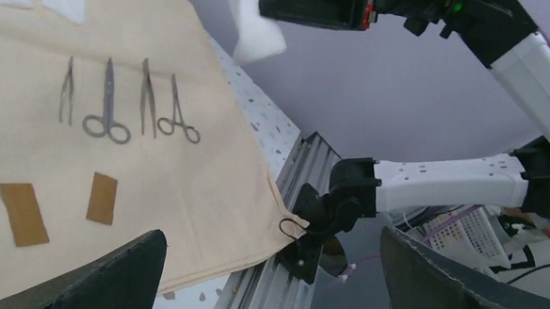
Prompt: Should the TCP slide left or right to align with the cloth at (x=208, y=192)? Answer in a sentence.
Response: It's left for the cloth at (x=208, y=192).

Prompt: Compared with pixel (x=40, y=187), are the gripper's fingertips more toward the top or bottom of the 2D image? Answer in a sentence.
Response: The gripper's fingertips are closer to the bottom edge than pixel (x=40, y=187).

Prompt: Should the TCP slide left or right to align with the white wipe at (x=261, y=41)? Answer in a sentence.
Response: It's left for the white wipe at (x=261, y=41).

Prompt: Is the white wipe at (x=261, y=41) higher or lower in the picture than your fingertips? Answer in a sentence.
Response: In the picture, the white wipe at (x=261, y=41) appears higher than the fingertips.

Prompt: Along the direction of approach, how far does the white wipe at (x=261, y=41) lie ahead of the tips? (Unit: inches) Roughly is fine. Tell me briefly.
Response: Roughly 7 inches.

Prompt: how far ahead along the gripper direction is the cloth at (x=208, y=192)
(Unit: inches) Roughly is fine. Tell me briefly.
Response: 9 inches along the approach axis.

